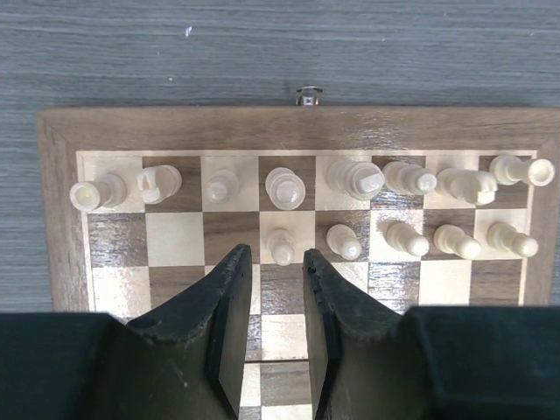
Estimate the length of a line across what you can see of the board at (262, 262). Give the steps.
Real span ≈ 28.6 cm
Edges: (50, 262), (552, 262)
Span in pixels = 552 − 50 = 502 px
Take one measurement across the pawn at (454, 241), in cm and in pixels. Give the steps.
Real span ≈ 2.7 cm
Edges: (435, 232), (479, 254)
Span in pixels = √((479 − 435)² + (254 − 232)²) = 49 px
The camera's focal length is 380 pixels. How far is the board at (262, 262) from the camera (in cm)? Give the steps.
Depth = focal length × real span ÷ span in pixels = 380 × 28.6 ÷ 502 = 21.6 cm
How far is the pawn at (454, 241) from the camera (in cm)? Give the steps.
Depth = focal length × real span ÷ span in pixels = 380 × 2.7 ÷ 49 = 20.9 cm
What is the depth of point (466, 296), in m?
0.221
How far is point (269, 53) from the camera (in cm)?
21.8
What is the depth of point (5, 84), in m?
0.212
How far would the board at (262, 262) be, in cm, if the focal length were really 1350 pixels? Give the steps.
Depth = focal length × real span ÷ span in pixels = 1350 × 28.6 ÷ 502 = 76.9 cm
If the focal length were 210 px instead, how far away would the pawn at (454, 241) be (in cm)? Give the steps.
Depth = focal length × real span ÷ span in pixels = 210 × 2.7 ÷ 49 = 11.6 cm
